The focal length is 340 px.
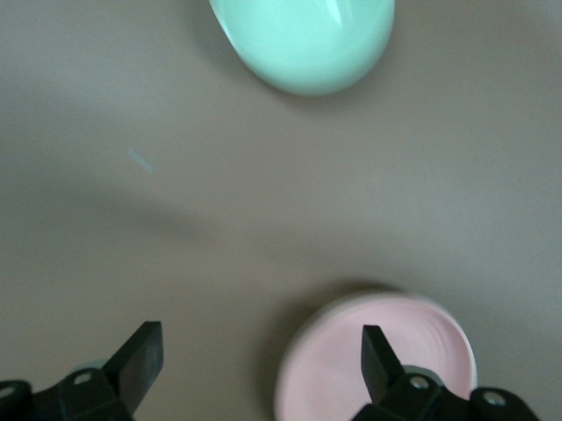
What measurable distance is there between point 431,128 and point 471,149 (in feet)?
0.154

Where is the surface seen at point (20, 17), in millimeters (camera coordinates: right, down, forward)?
(-214, -160, 276)

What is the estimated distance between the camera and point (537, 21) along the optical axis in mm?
317

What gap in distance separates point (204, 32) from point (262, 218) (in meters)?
0.171

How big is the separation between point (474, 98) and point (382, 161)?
0.353 ft

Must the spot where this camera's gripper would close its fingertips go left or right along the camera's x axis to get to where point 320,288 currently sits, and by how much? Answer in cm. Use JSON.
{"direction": "right", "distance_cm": 4.7}

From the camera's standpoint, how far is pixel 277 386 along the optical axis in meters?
0.343

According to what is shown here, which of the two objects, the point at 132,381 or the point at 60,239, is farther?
the point at 60,239

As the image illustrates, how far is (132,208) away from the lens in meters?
0.306

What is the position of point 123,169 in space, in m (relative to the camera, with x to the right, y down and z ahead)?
(-0.142, -0.040, 0.300)

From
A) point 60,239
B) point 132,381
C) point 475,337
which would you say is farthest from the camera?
point 475,337

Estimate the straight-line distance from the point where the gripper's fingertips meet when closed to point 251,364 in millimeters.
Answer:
195

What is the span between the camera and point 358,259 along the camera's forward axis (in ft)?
1.093

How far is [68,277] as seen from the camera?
0.308 metres

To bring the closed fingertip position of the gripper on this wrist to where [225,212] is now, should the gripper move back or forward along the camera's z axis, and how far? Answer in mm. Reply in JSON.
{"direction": "forward", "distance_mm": 150}

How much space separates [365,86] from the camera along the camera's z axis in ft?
1.013

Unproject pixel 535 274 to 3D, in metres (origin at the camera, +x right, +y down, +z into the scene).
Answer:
(0.263, 0.063, 0.352)

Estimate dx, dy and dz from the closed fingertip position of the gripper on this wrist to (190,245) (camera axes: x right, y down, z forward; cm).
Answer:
(-7.6, -3.4, 15.1)

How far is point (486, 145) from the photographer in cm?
32.9

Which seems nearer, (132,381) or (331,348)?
(132,381)

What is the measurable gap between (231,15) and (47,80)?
0.165 meters

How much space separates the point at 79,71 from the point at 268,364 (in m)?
0.318

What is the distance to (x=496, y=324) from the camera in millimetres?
355

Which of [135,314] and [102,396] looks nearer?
[102,396]

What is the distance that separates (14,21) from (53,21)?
0.095ft

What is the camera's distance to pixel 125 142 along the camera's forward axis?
11.70 inches

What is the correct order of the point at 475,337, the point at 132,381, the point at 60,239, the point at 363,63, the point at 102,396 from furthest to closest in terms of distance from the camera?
the point at 475,337 → the point at 60,239 → the point at 363,63 → the point at 132,381 → the point at 102,396
